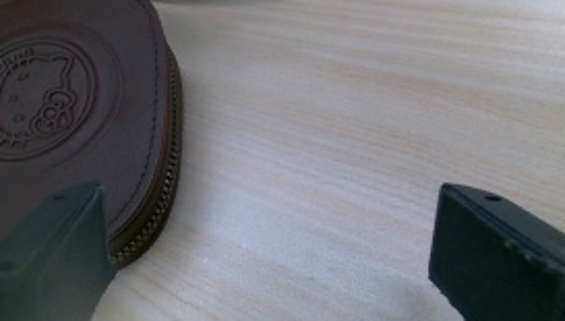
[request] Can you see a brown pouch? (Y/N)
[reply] Y
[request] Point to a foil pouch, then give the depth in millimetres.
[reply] foil pouch not found
